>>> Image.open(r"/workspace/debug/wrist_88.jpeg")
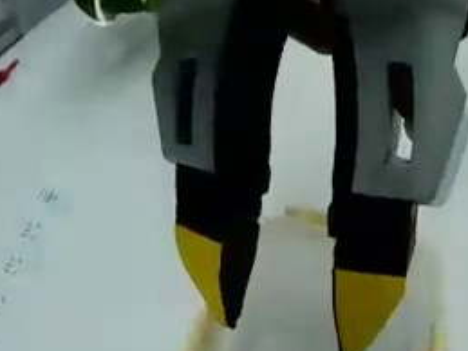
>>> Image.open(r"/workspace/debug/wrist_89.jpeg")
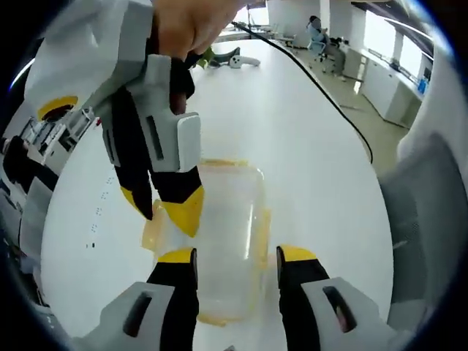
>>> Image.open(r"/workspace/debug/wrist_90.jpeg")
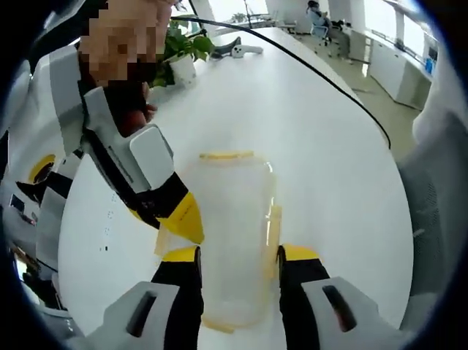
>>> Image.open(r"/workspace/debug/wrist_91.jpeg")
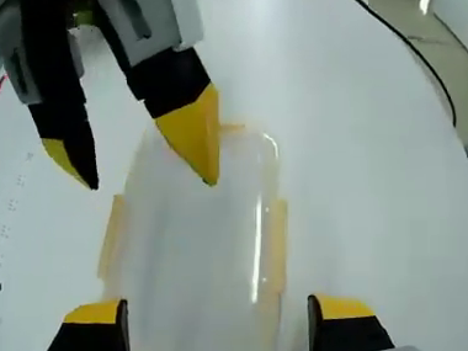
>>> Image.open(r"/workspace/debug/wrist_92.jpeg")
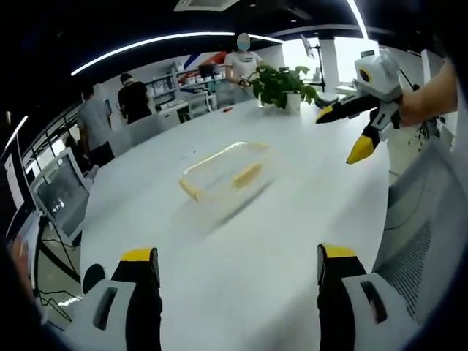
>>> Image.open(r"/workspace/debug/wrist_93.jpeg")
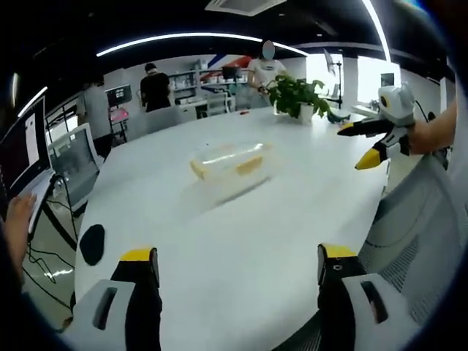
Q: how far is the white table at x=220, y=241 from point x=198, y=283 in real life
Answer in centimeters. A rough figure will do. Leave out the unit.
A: 8
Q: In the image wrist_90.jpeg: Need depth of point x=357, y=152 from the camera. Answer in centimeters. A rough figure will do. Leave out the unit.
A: 21
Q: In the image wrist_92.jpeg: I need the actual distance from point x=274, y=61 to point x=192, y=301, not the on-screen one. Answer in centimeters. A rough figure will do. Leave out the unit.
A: 668
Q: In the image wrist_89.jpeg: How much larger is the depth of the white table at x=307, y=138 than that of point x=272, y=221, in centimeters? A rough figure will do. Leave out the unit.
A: 8
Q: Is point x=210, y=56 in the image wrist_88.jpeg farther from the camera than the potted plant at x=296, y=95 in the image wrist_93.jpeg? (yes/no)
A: no
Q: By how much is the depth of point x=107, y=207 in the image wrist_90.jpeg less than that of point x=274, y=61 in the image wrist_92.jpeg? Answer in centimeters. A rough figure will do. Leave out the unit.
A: 444
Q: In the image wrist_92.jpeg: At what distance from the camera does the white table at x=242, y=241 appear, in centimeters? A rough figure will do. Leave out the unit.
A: 23
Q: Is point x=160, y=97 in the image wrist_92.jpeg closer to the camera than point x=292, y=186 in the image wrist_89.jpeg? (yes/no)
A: no
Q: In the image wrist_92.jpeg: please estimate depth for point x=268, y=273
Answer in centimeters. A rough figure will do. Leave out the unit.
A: 18
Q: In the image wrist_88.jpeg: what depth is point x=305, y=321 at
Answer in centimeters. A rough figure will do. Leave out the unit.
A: 23
